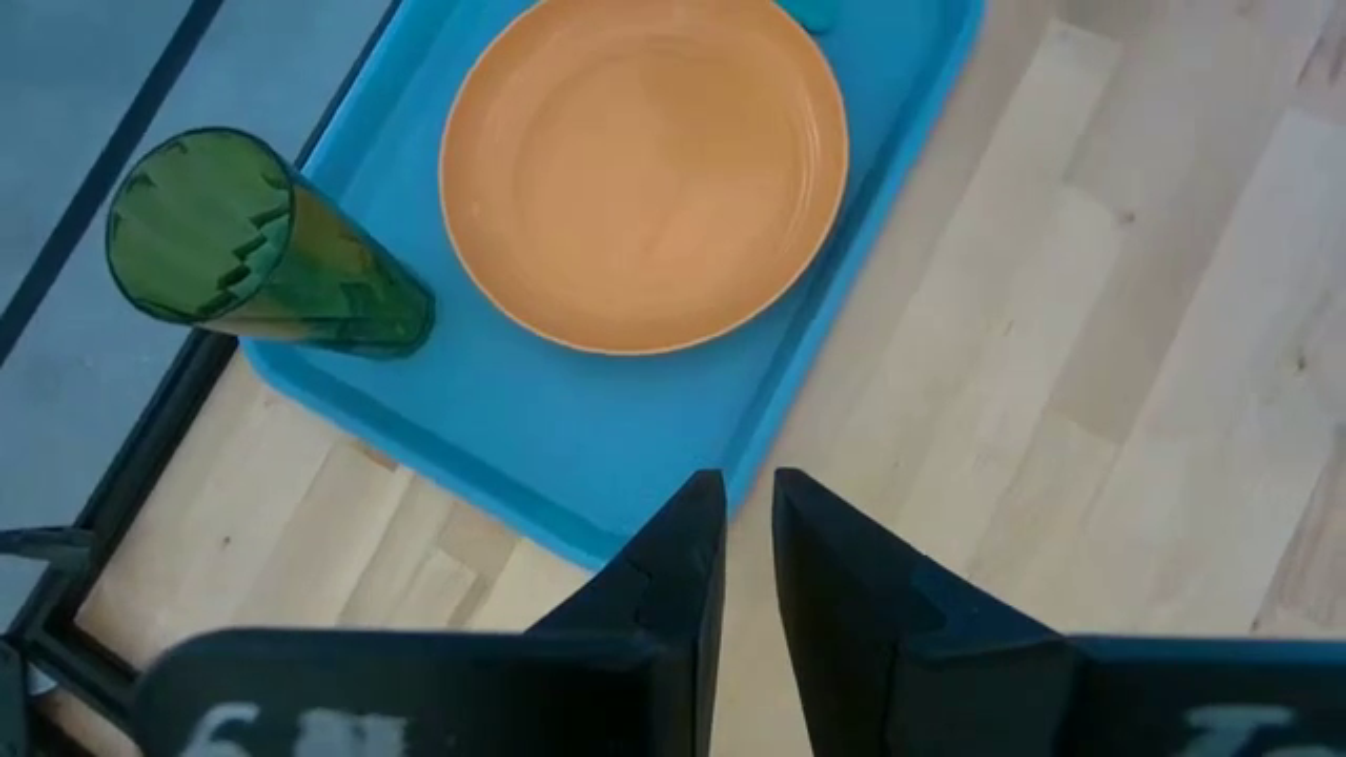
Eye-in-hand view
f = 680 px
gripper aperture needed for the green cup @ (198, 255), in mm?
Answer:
80 millimetres.
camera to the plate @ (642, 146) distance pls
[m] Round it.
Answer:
0.43 metres.
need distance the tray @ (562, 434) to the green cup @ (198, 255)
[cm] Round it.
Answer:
21 centimetres.
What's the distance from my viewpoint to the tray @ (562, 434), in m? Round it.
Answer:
0.42 metres.
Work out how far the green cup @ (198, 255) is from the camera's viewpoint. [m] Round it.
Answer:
0.33 metres.
